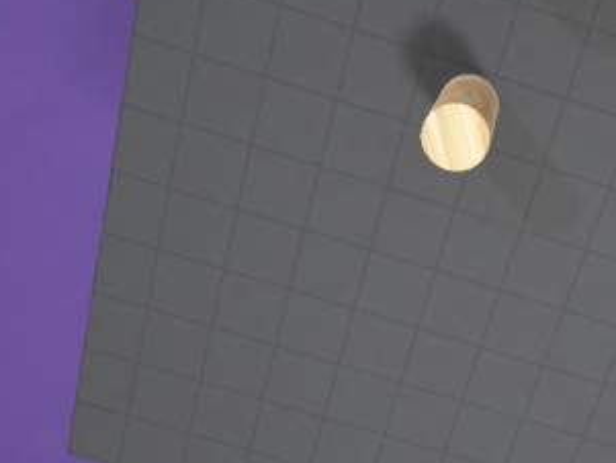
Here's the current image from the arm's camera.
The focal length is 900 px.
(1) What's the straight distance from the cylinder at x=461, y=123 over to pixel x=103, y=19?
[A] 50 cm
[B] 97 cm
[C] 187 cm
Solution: [B] 97 cm
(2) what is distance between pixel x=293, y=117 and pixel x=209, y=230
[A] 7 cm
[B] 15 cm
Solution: [A] 7 cm
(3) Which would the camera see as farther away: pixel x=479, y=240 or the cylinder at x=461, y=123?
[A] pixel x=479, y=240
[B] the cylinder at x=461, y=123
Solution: [A] pixel x=479, y=240
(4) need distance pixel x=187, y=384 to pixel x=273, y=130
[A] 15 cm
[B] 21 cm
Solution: [A] 15 cm
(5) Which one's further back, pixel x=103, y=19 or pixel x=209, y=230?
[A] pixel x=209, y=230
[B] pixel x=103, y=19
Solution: [B] pixel x=103, y=19
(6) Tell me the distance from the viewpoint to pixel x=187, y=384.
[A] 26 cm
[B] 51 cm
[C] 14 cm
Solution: [B] 51 cm
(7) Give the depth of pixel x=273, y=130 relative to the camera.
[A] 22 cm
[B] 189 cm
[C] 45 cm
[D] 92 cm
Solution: [C] 45 cm
